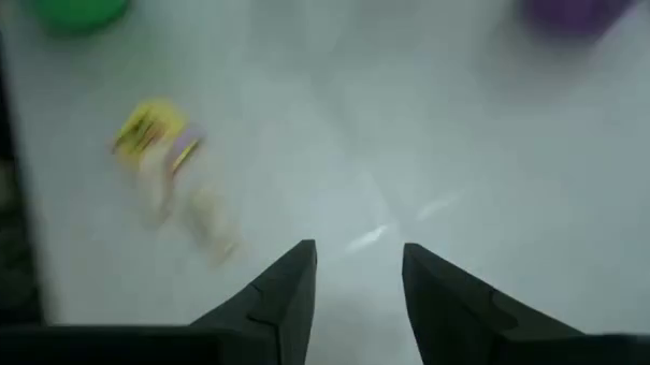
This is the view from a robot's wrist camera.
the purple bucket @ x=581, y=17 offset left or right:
right: 25 cm
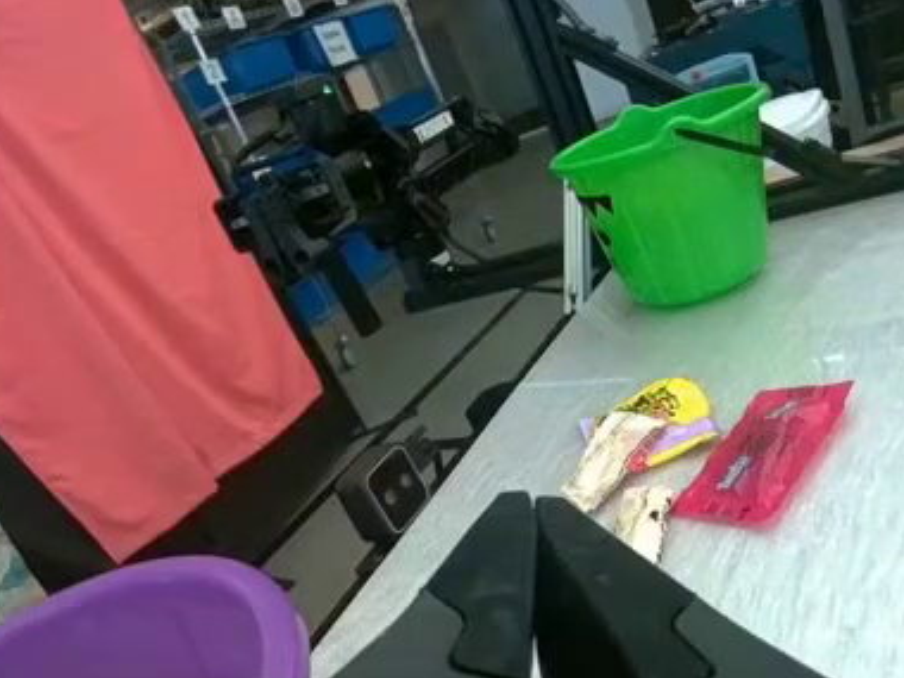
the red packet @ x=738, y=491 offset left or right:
right: 12 cm
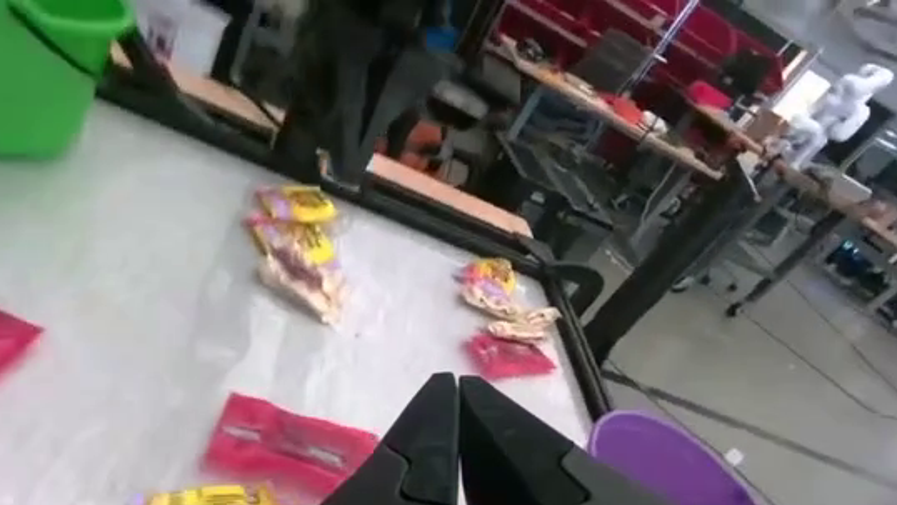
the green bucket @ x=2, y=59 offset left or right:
left: 29 cm
